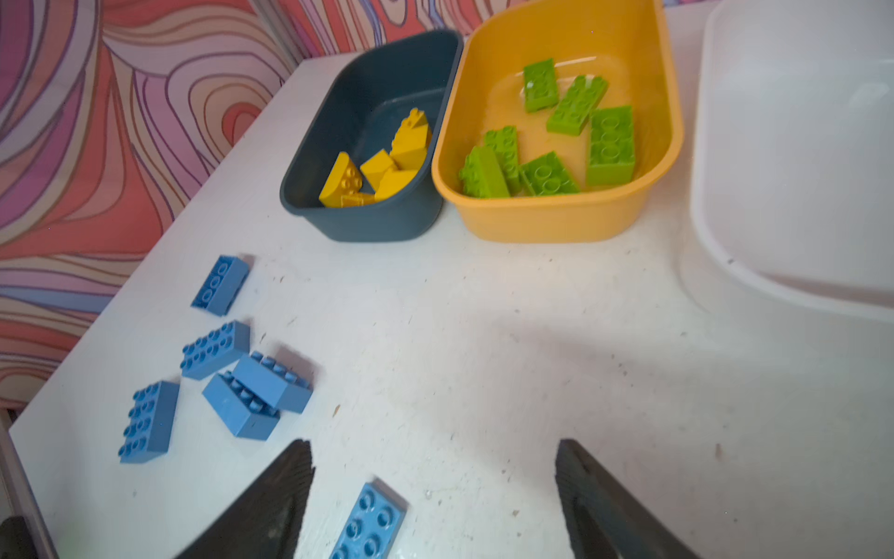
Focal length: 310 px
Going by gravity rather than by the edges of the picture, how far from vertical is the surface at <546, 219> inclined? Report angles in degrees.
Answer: 10
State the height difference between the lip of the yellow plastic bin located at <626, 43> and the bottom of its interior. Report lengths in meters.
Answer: 0.064
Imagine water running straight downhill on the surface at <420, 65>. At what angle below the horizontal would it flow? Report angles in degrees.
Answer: 79
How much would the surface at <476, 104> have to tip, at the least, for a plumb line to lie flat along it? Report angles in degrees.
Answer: 10
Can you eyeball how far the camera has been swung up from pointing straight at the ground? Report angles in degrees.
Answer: 34
